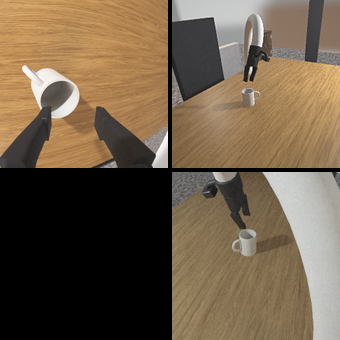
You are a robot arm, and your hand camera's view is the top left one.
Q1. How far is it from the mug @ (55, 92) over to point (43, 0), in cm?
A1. Around 20.0 cm

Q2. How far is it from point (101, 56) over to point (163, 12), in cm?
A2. Around 39.0 cm

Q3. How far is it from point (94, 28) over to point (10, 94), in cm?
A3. Around 24.0 cm

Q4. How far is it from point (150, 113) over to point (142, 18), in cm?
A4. Around 43.2 cm

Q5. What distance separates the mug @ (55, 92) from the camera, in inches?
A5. Around 11.1 in

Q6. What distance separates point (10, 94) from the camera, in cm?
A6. Around 23.5 cm

